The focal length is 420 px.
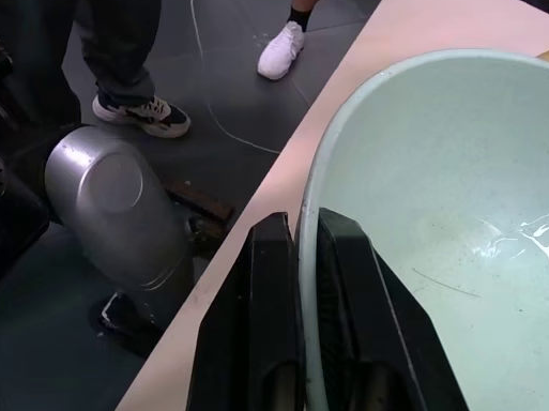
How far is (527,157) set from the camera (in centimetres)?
13.3

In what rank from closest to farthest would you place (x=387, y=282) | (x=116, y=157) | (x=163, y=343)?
(x=387, y=282), (x=163, y=343), (x=116, y=157)

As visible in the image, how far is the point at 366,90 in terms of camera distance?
9.7cm

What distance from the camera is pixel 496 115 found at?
12.2 cm

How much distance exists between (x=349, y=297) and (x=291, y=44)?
1295 millimetres

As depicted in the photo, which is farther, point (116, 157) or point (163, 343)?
point (116, 157)

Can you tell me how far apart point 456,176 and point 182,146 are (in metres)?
1.058

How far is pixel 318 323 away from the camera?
0.072m

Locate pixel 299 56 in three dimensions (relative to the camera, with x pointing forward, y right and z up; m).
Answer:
(1.359, 0.081, 0.488)

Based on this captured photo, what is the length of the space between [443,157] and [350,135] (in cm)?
4.0

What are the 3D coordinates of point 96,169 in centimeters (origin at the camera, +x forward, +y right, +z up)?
(37.7, -15.9, 3.2)

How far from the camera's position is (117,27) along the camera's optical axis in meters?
0.797

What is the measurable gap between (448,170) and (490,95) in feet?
0.083

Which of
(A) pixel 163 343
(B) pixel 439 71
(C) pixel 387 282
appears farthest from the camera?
(A) pixel 163 343

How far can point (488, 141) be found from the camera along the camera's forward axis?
0.128 metres

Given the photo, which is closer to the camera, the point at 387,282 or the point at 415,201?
the point at 387,282

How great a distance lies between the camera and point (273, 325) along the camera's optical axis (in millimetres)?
62

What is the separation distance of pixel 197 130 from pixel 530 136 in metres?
1.093

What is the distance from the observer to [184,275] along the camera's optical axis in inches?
21.28

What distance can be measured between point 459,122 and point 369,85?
4.0 centimetres

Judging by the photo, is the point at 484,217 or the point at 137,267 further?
the point at 137,267

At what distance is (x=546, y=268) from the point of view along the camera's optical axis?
0.143m

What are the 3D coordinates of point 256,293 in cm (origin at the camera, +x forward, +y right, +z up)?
(6.6, -0.3, -1.4)
